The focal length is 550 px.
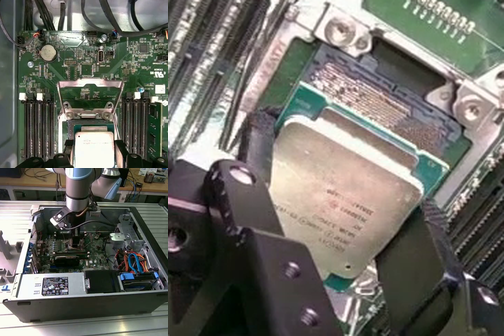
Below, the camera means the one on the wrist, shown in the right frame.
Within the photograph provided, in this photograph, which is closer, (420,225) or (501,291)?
(420,225)

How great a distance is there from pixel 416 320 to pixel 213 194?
5.8cm

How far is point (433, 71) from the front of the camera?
6.61 inches

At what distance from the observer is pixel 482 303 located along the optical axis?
119 mm

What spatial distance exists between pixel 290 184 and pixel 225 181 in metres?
0.039

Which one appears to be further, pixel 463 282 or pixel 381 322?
pixel 381 322

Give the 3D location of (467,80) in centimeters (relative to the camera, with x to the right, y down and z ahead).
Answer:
(3.9, -2.6, 16.6)

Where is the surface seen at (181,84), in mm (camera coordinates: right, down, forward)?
(-46, -25, 162)

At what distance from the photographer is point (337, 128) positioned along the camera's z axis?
14.6 centimetres

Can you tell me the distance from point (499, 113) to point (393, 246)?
54 mm

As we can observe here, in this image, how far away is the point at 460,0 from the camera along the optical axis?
16.0cm

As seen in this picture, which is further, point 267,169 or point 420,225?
point 420,225

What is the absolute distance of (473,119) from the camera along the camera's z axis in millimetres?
167

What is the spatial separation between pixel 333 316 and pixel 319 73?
0.095 m

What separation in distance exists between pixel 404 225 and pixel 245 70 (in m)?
0.065

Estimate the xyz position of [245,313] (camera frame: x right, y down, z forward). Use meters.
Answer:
(-0.014, 0.022, 0.081)

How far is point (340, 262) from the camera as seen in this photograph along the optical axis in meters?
0.159

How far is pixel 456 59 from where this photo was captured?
6.58 inches

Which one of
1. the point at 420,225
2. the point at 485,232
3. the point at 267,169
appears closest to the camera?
the point at 267,169

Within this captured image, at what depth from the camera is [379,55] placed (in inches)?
6.50

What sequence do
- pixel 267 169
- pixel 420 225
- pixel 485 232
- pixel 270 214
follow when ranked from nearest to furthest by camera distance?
pixel 270 214 < pixel 267 169 < pixel 420 225 < pixel 485 232

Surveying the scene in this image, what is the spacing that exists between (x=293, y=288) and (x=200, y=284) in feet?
0.110

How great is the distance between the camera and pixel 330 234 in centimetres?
15.4
